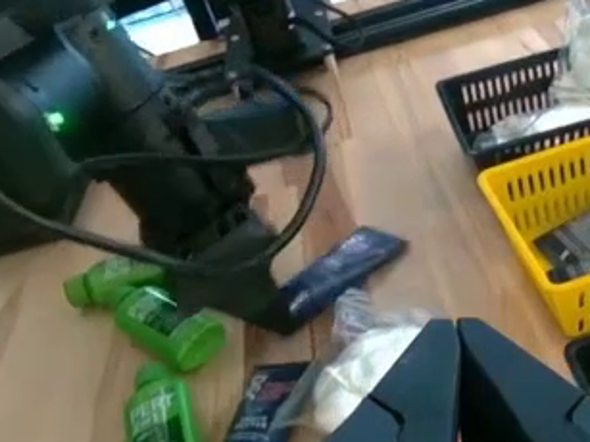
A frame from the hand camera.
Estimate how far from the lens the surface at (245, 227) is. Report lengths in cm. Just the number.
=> 30.0
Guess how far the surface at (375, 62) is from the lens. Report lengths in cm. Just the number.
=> 67.4
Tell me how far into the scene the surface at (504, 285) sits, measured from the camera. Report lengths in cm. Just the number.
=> 37.2
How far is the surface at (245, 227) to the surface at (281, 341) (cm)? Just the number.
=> 12.5
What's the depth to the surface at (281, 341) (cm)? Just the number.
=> 40.1
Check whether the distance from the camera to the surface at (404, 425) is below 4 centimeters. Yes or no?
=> no
